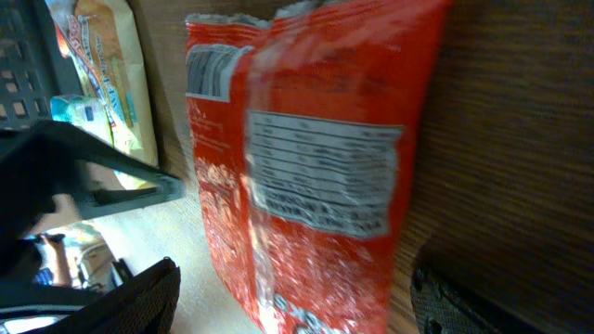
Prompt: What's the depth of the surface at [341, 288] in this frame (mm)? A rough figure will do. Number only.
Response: 90

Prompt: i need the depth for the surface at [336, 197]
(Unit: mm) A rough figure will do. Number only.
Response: 82

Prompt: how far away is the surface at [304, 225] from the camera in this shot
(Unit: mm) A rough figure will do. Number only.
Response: 91

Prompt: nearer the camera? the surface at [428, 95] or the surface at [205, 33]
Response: surface at [428, 95]

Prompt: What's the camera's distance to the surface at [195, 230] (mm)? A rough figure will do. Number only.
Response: 242

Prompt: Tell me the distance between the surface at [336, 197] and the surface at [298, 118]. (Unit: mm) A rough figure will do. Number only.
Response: 24

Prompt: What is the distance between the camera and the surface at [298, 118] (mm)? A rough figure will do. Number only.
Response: 82

